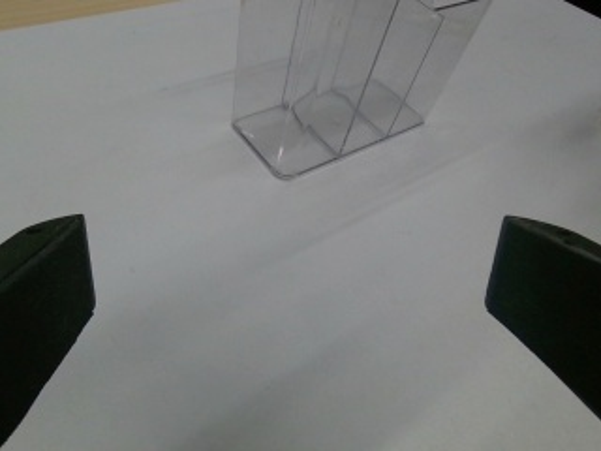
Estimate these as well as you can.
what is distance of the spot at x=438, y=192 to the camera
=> 25.2 cm, roughly.
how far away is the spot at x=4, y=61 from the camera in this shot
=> Roughly 25.1 cm.
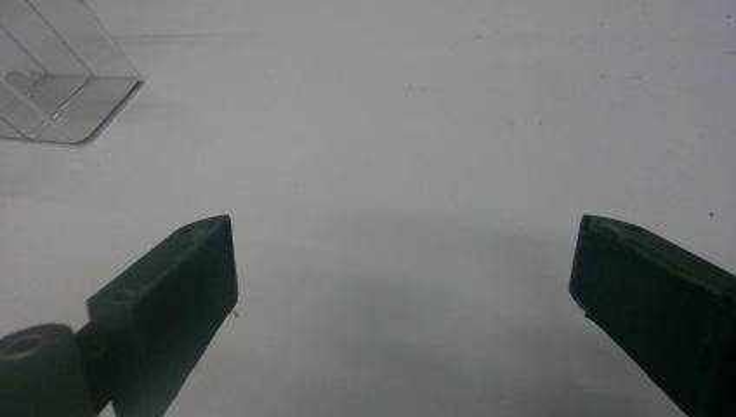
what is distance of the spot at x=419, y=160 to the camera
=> 15.8 cm, roughly.
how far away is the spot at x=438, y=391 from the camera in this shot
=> Roughly 10.6 cm.
